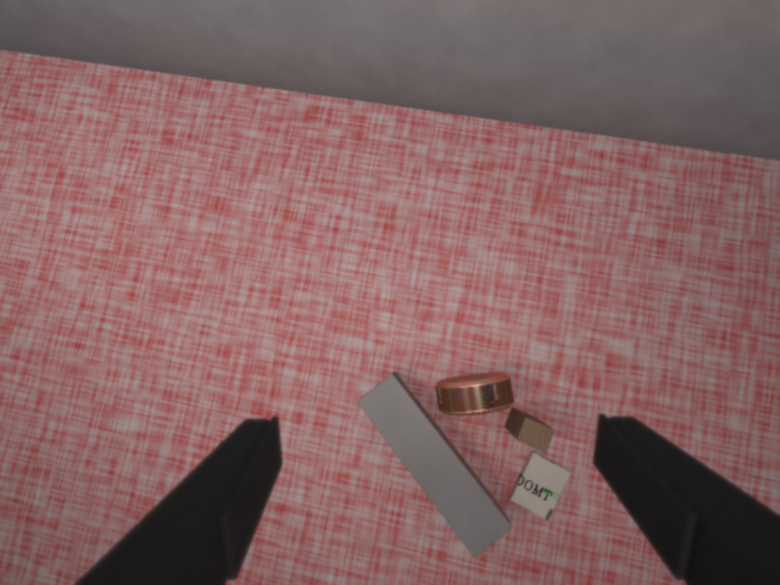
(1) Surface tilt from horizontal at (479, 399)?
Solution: 1 degree
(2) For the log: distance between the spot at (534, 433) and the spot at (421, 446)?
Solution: 124 mm
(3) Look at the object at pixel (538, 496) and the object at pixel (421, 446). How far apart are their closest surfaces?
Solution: 14 mm
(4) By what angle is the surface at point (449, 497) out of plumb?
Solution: 90 degrees
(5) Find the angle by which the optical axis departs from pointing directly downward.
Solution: 8 degrees
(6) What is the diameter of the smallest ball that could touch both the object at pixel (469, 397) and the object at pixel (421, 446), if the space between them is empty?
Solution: 16 mm
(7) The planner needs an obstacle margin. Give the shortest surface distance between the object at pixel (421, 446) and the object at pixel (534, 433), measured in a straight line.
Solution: 63 mm
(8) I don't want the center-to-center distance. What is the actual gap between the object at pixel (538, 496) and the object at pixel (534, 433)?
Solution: 15 mm
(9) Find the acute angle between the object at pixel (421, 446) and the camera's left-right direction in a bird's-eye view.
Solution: 51 degrees
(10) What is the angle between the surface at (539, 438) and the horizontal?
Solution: 0 degrees
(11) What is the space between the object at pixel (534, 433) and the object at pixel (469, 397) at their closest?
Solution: 13 mm
